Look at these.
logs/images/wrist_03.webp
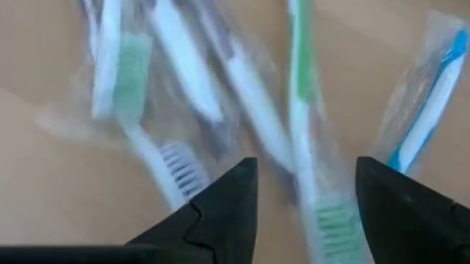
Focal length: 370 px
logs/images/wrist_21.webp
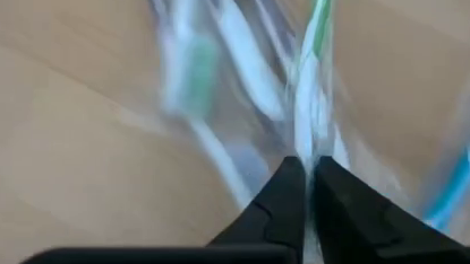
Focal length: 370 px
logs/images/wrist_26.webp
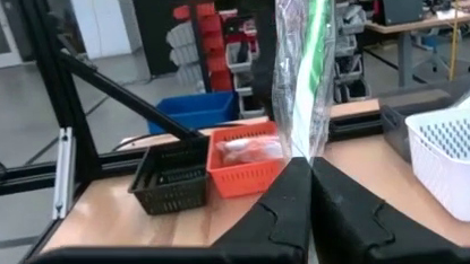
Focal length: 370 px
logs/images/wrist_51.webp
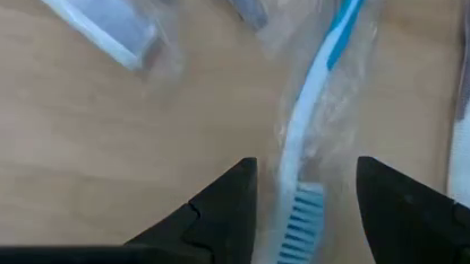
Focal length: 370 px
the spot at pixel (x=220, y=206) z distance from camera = 73 mm.
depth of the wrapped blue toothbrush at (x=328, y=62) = 116 mm.
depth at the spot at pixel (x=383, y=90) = 122 mm.
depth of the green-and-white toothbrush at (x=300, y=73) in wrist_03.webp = 149 mm.
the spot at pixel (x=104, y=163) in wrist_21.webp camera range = 141 mm.
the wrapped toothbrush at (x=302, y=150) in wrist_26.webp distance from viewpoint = 109 mm.
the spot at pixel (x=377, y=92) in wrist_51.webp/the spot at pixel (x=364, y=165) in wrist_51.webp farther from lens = The spot at pixel (x=377, y=92) in wrist_51.webp.
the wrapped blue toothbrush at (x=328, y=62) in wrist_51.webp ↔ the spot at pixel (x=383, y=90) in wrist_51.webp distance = 23 mm.
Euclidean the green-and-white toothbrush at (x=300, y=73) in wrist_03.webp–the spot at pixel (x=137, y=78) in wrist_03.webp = 64 mm.
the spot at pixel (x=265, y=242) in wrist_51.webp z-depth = 116 mm.
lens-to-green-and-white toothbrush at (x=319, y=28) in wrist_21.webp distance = 154 mm.
